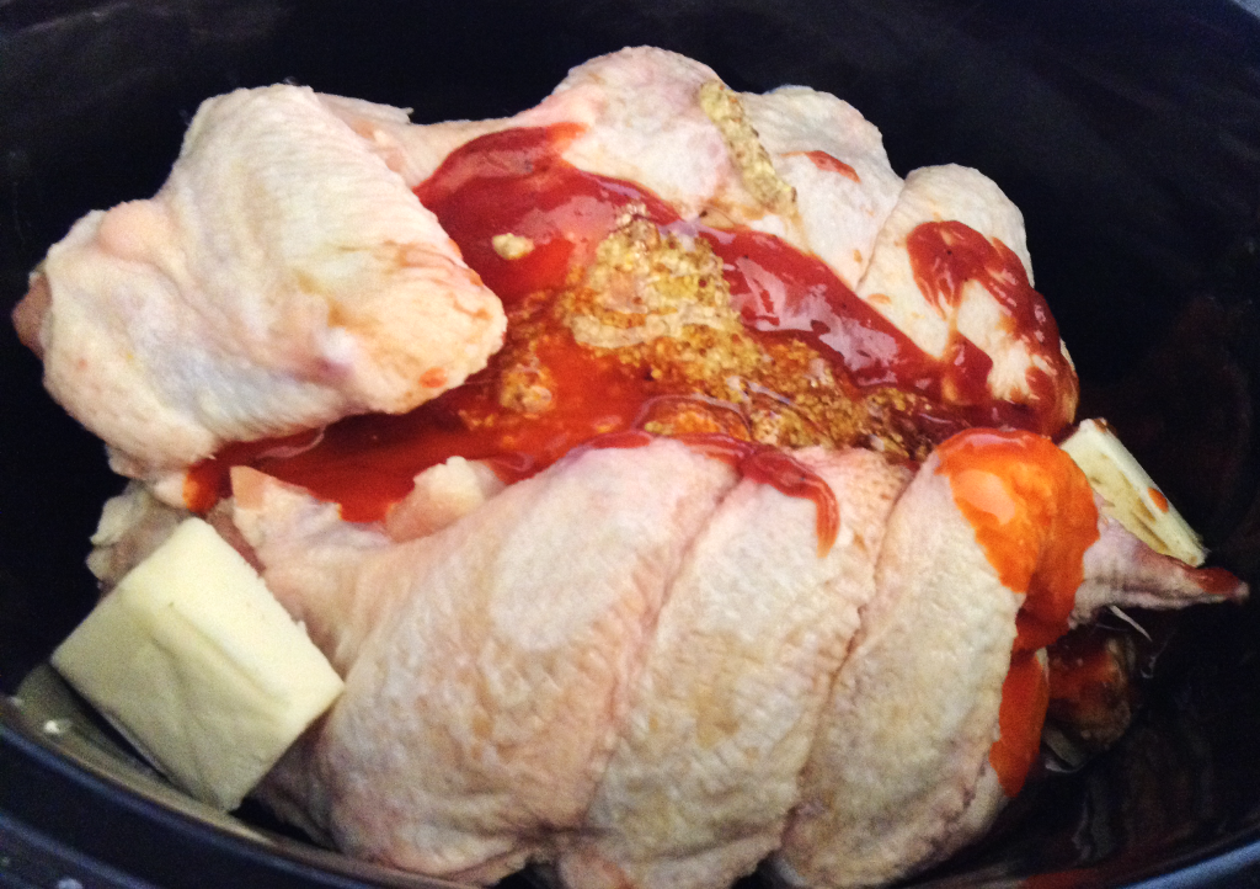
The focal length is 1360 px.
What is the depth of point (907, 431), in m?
0.302
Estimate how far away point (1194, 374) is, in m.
0.342
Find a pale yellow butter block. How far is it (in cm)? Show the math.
Pixel: (201, 667)
Edges: (124, 576), (276, 759)
Apparent size = sqrt((276 - 124)^2 + (759 - 576)^2) = 238 px
Real size: about 4.4 cm
Distance = focal length * real size / apparent size = 1360 * 4.4 / 238 = 25.1 cm
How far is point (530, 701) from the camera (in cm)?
25.2
